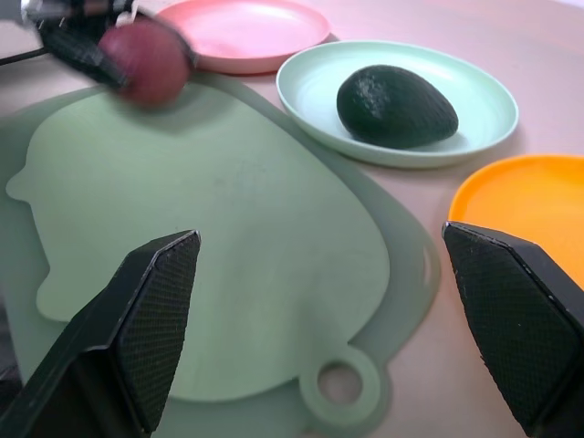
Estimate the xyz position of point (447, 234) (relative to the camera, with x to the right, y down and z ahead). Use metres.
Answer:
(0.045, 0.004, 0.100)

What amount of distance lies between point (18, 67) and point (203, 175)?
24.9cm

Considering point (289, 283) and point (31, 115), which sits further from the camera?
point (31, 115)

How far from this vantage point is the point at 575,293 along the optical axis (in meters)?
0.063

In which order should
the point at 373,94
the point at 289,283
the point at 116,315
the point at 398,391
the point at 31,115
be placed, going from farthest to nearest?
the point at 31,115
the point at 373,94
the point at 289,283
the point at 398,391
the point at 116,315

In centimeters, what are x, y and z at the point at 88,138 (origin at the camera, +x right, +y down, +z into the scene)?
(-14.6, -5.9, 26.2)

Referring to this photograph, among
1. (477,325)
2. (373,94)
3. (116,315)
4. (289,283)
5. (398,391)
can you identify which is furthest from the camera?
(373,94)

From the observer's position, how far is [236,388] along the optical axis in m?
0.146

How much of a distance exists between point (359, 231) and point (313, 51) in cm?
20.9

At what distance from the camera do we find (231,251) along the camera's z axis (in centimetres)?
19.7

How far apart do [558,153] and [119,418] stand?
326 millimetres

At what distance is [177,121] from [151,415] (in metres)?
0.250

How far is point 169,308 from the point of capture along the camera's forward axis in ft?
0.250

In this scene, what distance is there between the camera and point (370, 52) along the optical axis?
35.7 cm

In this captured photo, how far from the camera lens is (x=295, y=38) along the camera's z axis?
403 mm

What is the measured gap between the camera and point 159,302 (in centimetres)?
7.2

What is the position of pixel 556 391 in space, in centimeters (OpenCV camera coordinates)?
(4.6, 2.9, 6.1)

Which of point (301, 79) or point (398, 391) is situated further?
point (301, 79)

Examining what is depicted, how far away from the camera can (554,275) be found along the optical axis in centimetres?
6.7

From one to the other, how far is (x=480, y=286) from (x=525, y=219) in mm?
165

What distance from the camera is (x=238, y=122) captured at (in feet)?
0.928

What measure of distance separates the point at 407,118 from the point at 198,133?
0.150 meters

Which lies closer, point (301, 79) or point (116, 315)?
point (116, 315)
